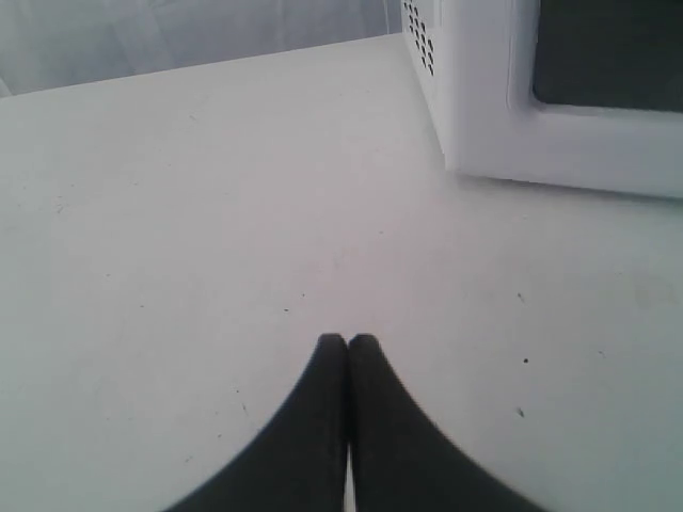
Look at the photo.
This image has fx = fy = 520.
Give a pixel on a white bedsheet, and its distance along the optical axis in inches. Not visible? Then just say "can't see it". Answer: can't see it
How far does the surface at (x=70, y=334) lie from the point of view of this shot? Give it in inches. Answer: 11.9 inches
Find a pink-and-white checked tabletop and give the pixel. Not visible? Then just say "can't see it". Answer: can't see it
Does this frame include the tabletop? Answer yes or no. Answer: yes
